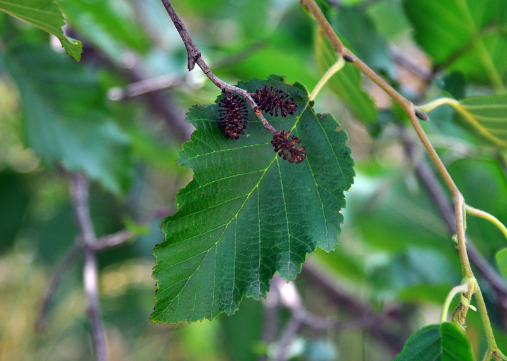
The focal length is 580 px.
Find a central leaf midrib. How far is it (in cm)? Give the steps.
Position in the image: (236, 213)
Edge pixels: (164, 310), (308, 101)
Size in pixels = sqrt((308 - 164)**2 + (310 - 101)**2) = 254 px
Physical size ~ 8.4 cm
Depth = focal length * physical size / size in pixels = 580 * 8.4 / 254 = 19.2 cm
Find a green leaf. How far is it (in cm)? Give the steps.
Position in the image: (248, 210)
Edge pixels: (163, 320), (320, 115)
Size in pixels = sqrt((320 - 163)**2 + (320 - 115)**2) = 258 px
Physical size ~ 8.4 cm
Depth = focal length * physical size / size in pixels = 580 * 8.4 / 258 = 18.9 cm
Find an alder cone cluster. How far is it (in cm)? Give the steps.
Position in the image: (270, 106)
Edge pixels: (223, 97), (305, 149)
Size in pixels = sqrt((305 - 223)**2 + (149 - 97)**2) = 97 px
Physical size ~ 3.1 cm
Depth = focal length * physical size / size in pixels = 580 * 3.1 / 97 = 18.5 cm
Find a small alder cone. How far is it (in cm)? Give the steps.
Position in the image: (232, 116)
Edge pixels: (230, 94), (235, 139)
Size in pixels = sqrt((235 - 230)**2 + (139 - 94)**2) = 45 px
Physical size ~ 1.5 cm
Depth = focal length * physical size / size in pixels = 580 * 1.5 / 45 = 19.3 cm
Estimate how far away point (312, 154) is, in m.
0.196
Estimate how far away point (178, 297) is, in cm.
18.3
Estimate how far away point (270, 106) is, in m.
0.187
